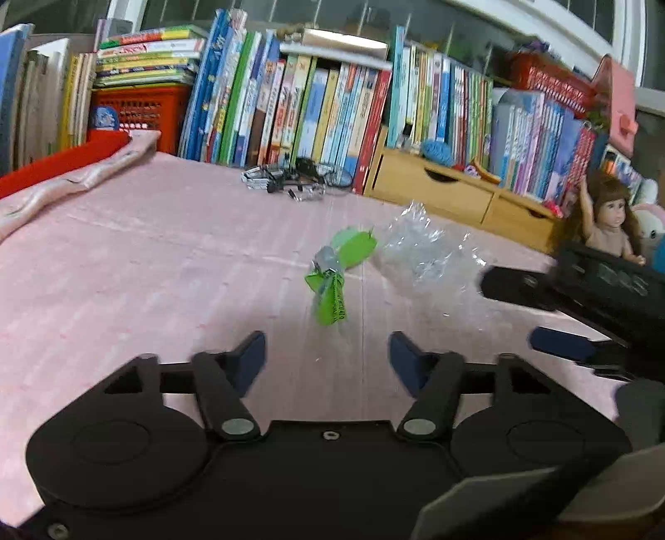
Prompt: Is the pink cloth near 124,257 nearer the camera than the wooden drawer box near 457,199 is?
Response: yes

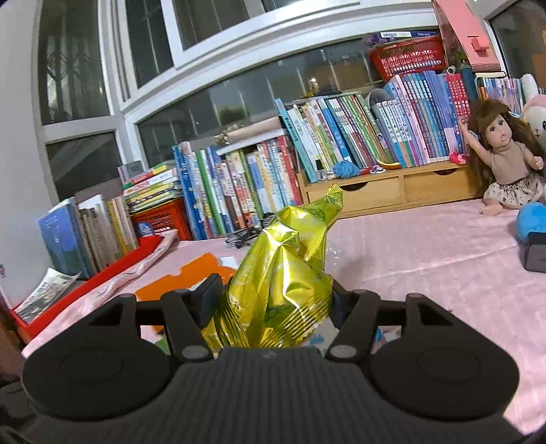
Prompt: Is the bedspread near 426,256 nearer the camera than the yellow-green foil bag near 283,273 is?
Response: no

